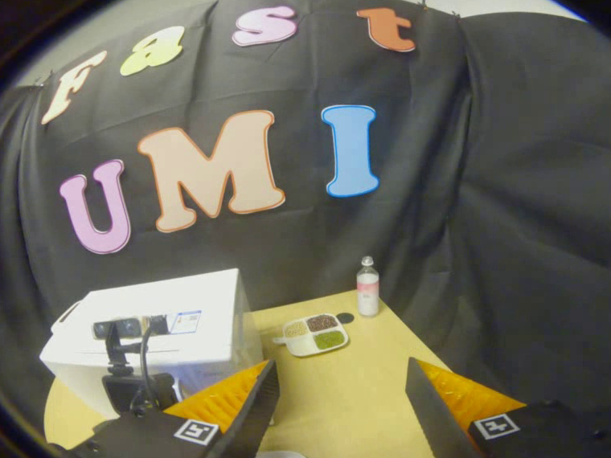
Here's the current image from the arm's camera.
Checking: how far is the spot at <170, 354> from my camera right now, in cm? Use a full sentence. The spot at <170, 354> has a depth from the camera of 28.6 cm.
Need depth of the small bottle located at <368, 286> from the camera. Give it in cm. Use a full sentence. The small bottle located at <368, 286> is at a depth of 63.3 cm.
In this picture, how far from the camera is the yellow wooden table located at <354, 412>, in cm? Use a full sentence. The estimated depth of the yellow wooden table located at <354, 412> from the camera is 36.7 cm.
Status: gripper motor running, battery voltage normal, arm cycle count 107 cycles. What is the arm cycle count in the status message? 107 cycles
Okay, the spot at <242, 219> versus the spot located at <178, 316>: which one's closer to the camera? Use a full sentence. Measured from the camera, the closer of the spot at <242, 219> and the spot located at <178, 316> is the spot located at <178, 316>.
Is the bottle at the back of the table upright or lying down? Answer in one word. Upright
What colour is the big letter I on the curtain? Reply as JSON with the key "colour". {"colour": "blue"}
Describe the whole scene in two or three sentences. A gripper with two orange-lined jaws reaches towards a pale wooden table in front of a dark curtain decorated with large colourful letters. On the table are a white box-like object with a camera-like device in front of it, a divided tray holding small items in several colours, and a bottle.
